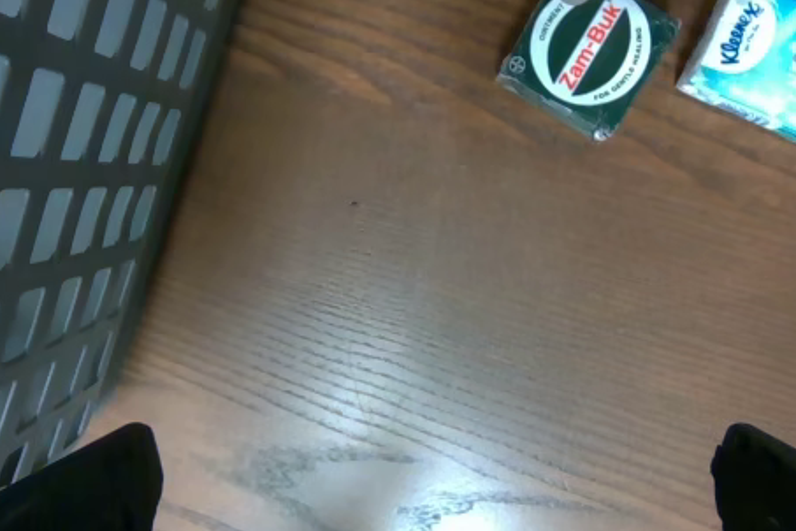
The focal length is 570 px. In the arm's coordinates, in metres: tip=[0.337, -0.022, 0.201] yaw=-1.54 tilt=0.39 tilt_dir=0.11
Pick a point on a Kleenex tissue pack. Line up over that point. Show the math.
Kleenex tissue pack: at (784, 60)
Where the gripper would land: (443, 296)
Error right in the image ≈ 0.156 m
Error up in the image ≈ 0.114 m
Image right, in the arm's axes = (cos(yaw), sin(yaw)) = (cos(-1.54), sin(-1.54)) = (0.031, -1.000)
Image up, in the arm's axes = (-sin(yaw), cos(yaw)) = (1.000, 0.031)
Move = error right * image right + error up * image up = 0.156 * (0.031, -1.000) + 0.114 * (1.000, 0.031) = (0.119, -0.152) m
Target = tip + move = (0.337, -0.022) + (0.119, -0.152) = (0.456, -0.174) m
Distance to move = sqrt(0.119^2 + (-0.152)^2) = 0.193 m
Lined up already (within 0.02 m)? 0.193 >= 0.02, so no
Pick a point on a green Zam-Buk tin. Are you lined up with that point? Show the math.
Green Zam-Buk tin: at (596, 37)
Where the gripper would land: (443, 296)
Error right in the image ≈ 0.071 m
Error up in the image ≈ 0.125 m
Image right, in the arm's axes = (cos(yaw), sin(yaw)) = (cos(-1.54), sin(-1.54)) = (0.031, -1.000)
Image up, in the arm's axes = (-sin(yaw), cos(yaw)) = (1.000, 0.031)
Move = error right * image right + error up * image up = 0.071 * (0.031, -1.000) + 0.125 * (1.000, 0.031) = (0.127, -0.067) m
Target = tip + move = (0.337, -0.022) + (0.127, -0.067) = (0.464, -0.089) m
Distance to move = sqrt(0.127^2 + (-0.067)^2) = 0.144 m
Lined up (within 0.02 m)? 0.144 >= 0.02, so no
